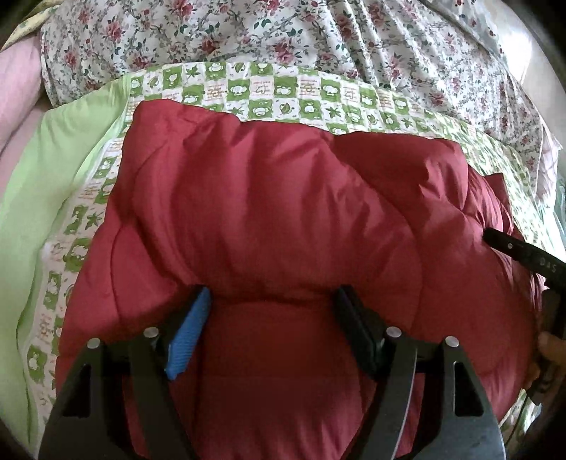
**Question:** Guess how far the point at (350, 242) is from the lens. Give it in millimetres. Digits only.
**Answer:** 116

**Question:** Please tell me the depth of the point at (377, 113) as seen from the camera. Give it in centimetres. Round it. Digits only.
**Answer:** 33

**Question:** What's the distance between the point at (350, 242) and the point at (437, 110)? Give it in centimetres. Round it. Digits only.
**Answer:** 54

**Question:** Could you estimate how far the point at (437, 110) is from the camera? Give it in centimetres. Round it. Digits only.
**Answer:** 36

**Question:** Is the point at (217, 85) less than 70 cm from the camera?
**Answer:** yep

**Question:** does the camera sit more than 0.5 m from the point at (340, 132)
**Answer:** nope

